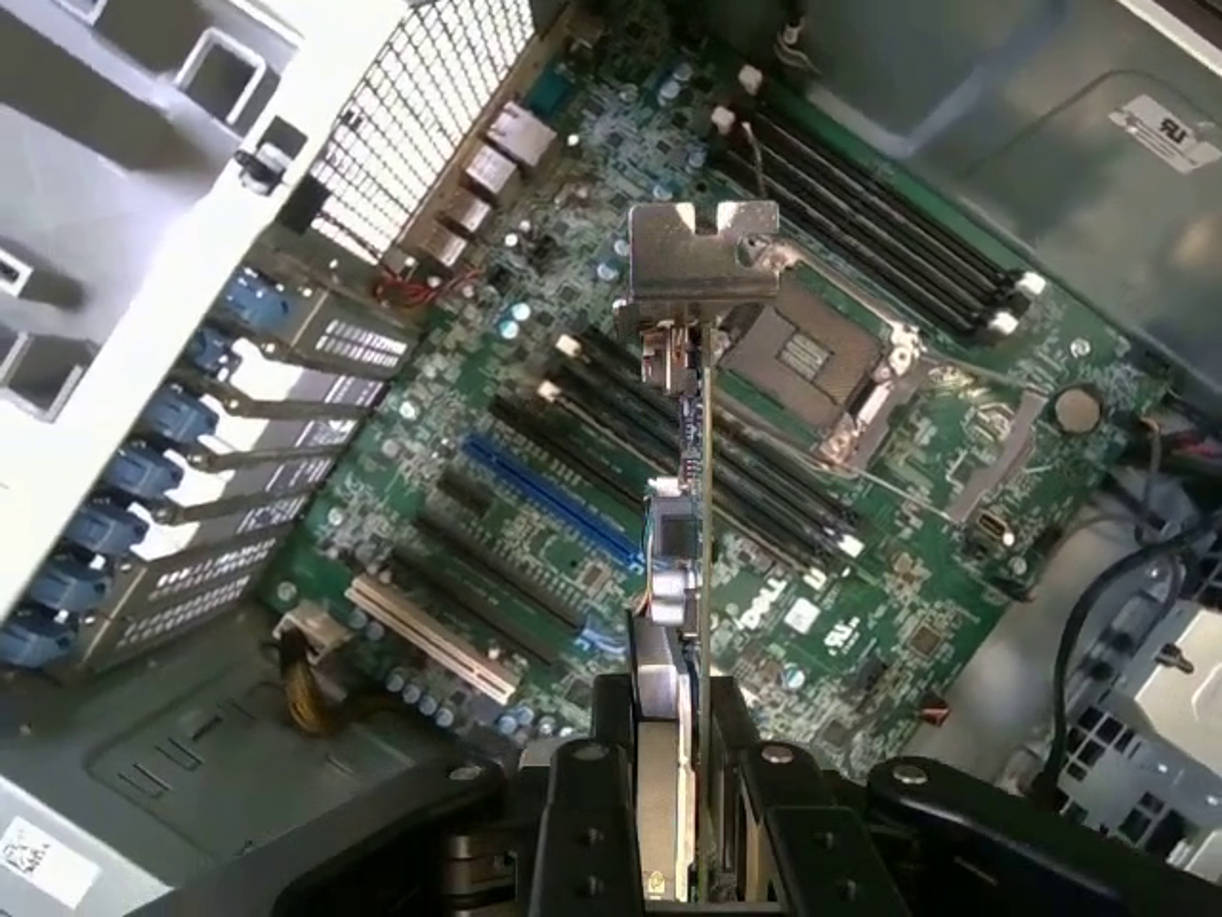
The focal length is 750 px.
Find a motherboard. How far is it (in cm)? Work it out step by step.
Pixel: (965, 405)
Endpoints: (434, 290), (978, 644)
Size in the image = √((978 - 434)² + (644 - 290)²) = 649 px
Physical size ≈ 28.9 cm
Distance = focal length · physical size / size in the image = 750 · 28.9 / 649 = 33.4 cm
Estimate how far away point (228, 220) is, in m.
0.18
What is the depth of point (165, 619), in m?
0.27
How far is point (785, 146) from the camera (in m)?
0.32
